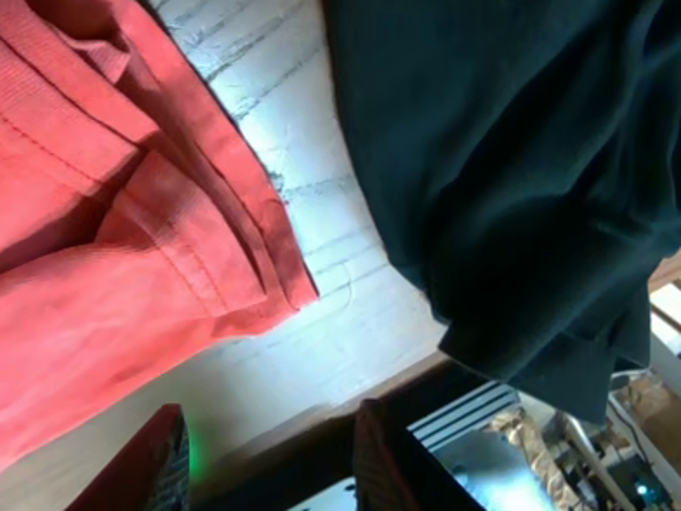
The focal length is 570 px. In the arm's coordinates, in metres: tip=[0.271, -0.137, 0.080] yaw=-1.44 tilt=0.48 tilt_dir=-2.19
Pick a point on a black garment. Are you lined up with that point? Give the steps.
Black garment: at (579, 68)
Going straight down, the gripper lands at: (171, 202)
Gap right in the image ≈ 0.113 m
Gap up in the image ≈ 0.020 m
Image right, in the arm's axes = (cos(yaw), sin(yaw)) = (cos(-1.44), sin(-1.44)) = (0.130, -0.991)
Image up, in the arm's axes = (-sin(yaw), cos(yaw)) = (0.991, 0.130)
Move = gap right * image right + gap up * image up = 0.113 * (0.130, -0.991) + 0.020 * (0.991, 0.130) = (0.035, -0.109) m
Target = tip + move = (0.271, -0.137) + (0.035, -0.109) = (0.306, -0.246) m
Length of the move = sqrt(0.035^2 + (-0.109)^2) = 0.114 m
Lined up (within 0.02 m)? 0.114 >= 0.02, so no
